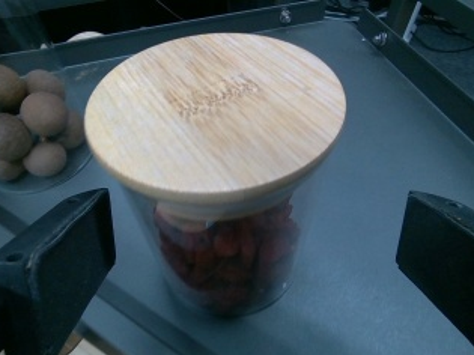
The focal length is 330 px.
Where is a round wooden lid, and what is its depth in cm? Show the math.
Position in the image: (214, 113)
Edge pixels: (86, 118), (343, 118)
Size in pixels = 343 - 86 = 257 px
Real size ~ 6.3 cm
Distance from the camera = focal length * real size / size in pixels = 330 * 6.3 / 257 = 8.1 cm
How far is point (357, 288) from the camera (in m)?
0.138
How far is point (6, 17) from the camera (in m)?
0.133
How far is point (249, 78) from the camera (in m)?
0.089
